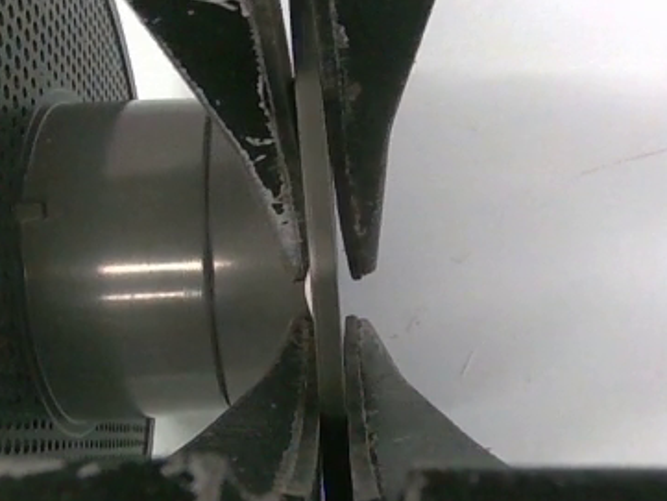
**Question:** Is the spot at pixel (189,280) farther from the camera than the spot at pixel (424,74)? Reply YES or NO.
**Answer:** NO

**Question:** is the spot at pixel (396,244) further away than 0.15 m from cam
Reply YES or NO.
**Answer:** YES

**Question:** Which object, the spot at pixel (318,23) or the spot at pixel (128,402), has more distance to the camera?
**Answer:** Comparing how far the spot at pixel (318,23) and the spot at pixel (128,402) are from the camera, the farther is the spot at pixel (128,402).

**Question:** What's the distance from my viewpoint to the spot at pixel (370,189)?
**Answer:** Measured from the camera, the spot at pixel (370,189) is 0.117 m away.

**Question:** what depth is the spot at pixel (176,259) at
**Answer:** In camera coordinates, the spot at pixel (176,259) has a depth of 0.167 m.

